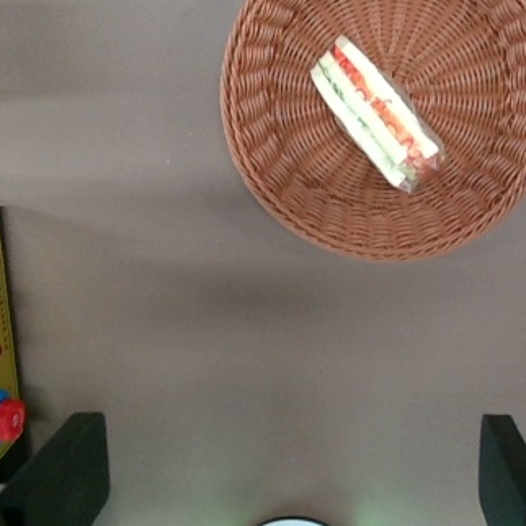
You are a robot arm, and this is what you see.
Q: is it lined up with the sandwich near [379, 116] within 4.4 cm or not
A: No.
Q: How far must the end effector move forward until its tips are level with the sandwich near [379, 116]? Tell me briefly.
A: The axial distance from the jaws to the sandwich near [379, 116] is 36.2 cm.
